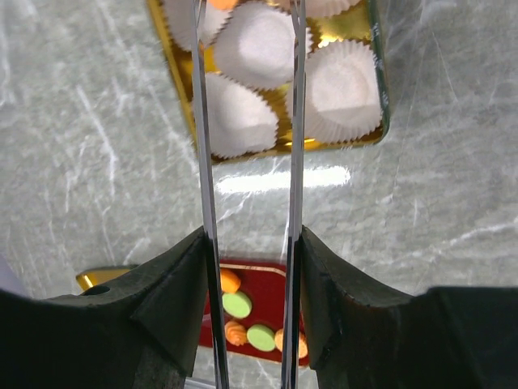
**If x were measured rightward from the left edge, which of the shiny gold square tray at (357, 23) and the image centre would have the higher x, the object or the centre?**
the object

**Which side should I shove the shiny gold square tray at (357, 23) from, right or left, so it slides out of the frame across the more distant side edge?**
right

